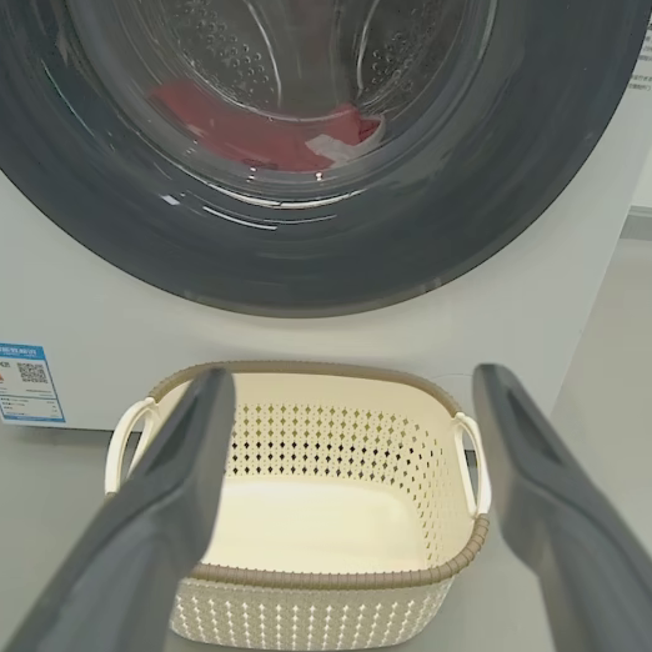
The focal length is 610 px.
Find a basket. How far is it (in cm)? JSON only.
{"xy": [351, 515], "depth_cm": 60.7}
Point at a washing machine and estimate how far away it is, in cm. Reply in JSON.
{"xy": [279, 61], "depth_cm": 50.0}
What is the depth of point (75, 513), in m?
0.581
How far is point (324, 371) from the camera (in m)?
0.572
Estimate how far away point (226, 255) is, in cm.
47.7
